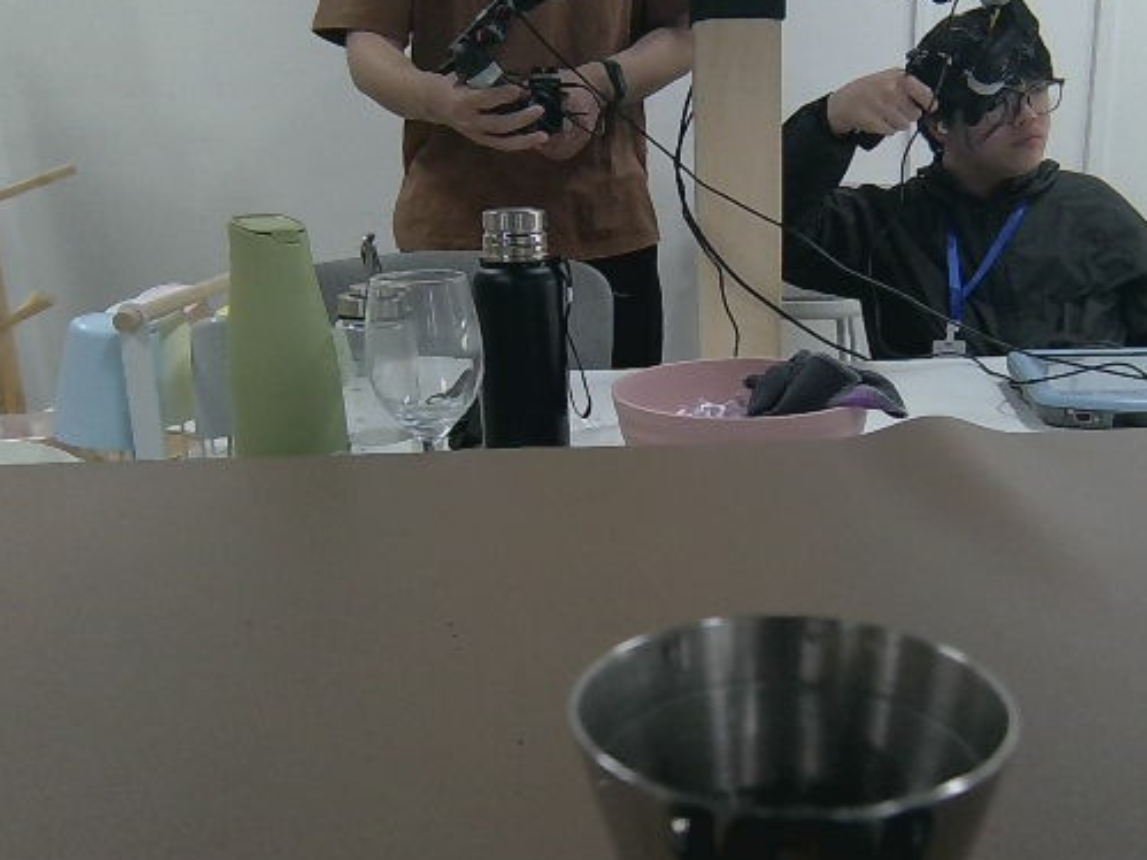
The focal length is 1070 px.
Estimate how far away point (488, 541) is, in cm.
48.9
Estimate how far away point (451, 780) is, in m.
0.312
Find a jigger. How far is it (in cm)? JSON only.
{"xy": [734, 817], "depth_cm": 17.5}
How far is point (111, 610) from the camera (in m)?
0.426
